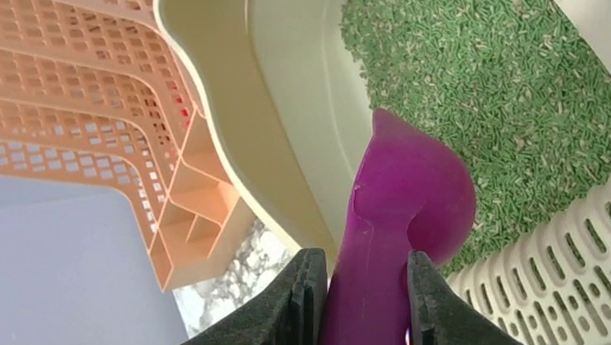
How far back from the lens is point 305,144 in cm?
Answer:
The camera is 40.7 centimetres from point 305,144.
How far back from the lens is point 424,83 in cm?
Answer:
The camera is 37.3 centimetres from point 424,83.
How far back from the lens is point 64,342 in cm?
Answer:
The camera is 97.5 centimetres from point 64,342.
How far back from the lens is point 593,29 in cm?
Answer:
The camera is 15.8 centimetres from point 593,29.
How far back from the lens is point 176,178 in cm?
Answer:
The camera is 62.9 centimetres from point 176,178.
